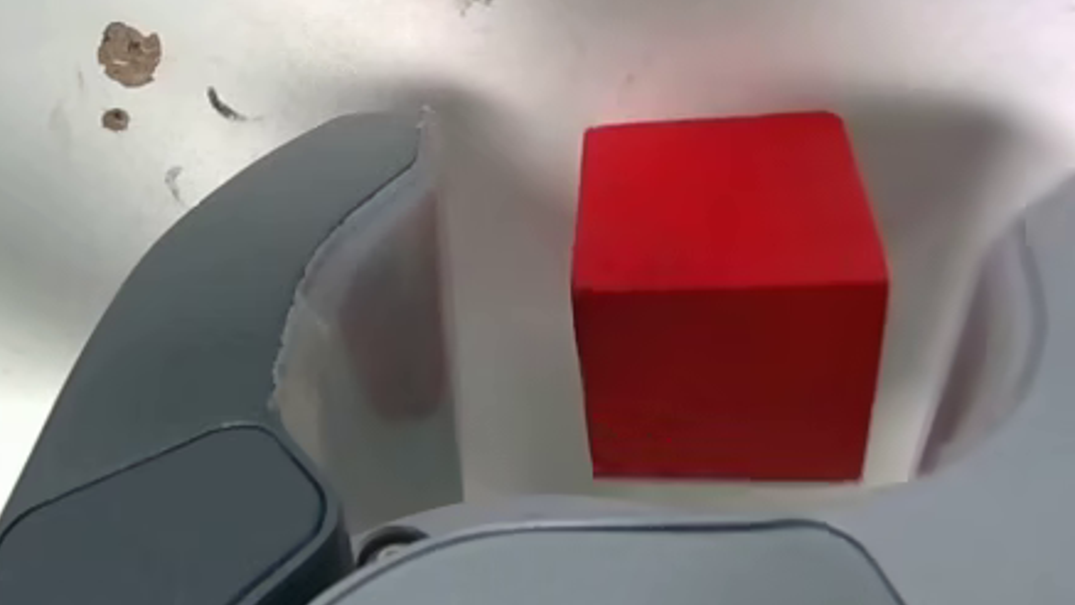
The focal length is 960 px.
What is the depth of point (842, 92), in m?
0.146
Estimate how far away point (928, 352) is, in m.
0.174
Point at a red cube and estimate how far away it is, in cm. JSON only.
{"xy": [726, 254], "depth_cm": 12.4}
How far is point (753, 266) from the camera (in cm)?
12.1
